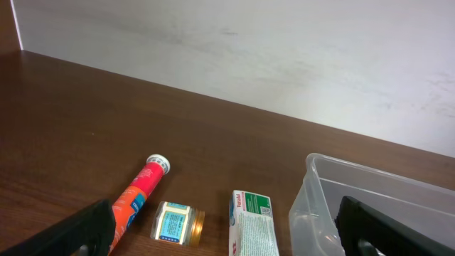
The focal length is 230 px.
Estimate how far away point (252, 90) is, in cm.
60.8
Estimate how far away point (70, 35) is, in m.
0.58
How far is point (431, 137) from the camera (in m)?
0.63
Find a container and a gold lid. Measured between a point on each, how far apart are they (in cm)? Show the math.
Container: pixel (179, 219), depth ≈ 23.9 cm
Gold lid: pixel (197, 223), depth ≈ 24.2 cm
Offset in the image plane ≈ 2.0 cm
Depth offset = 24.2 − 23.9 = 0.3 cm
Distance = √(offset in the image plane² + depth offset²) = √(2.0² + 0.3²) = 2.0 cm
